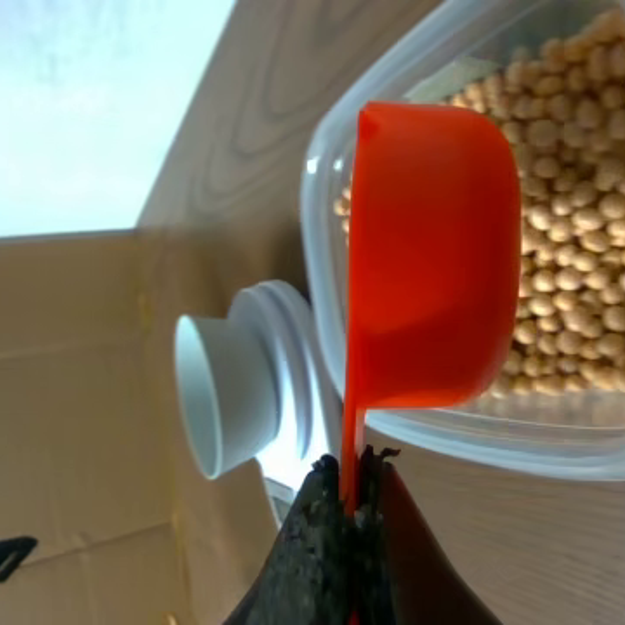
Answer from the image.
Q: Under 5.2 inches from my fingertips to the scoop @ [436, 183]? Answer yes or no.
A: Yes
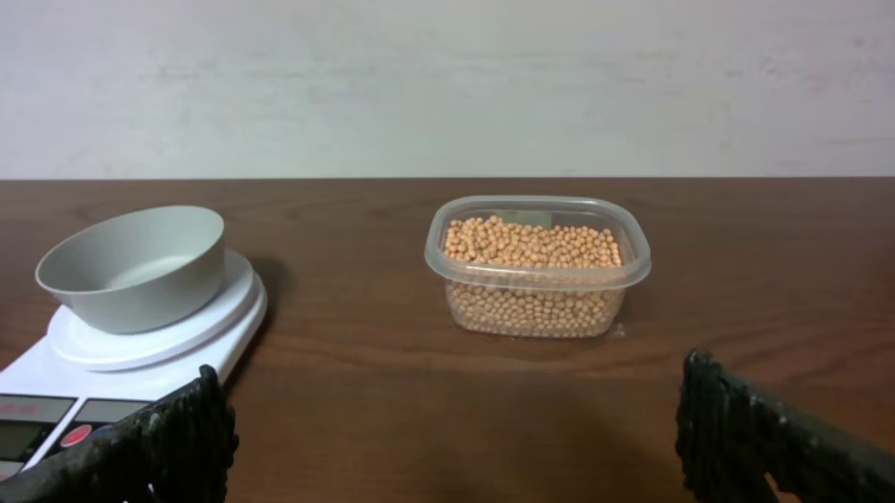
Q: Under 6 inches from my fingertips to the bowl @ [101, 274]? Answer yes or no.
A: No
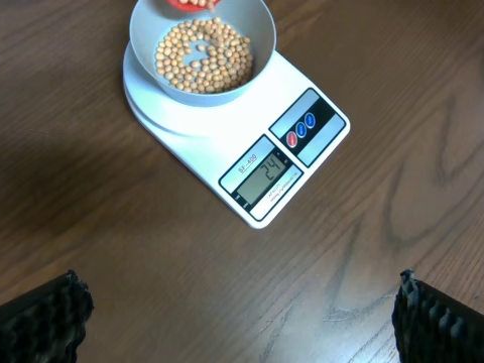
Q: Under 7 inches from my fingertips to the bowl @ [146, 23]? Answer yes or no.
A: No
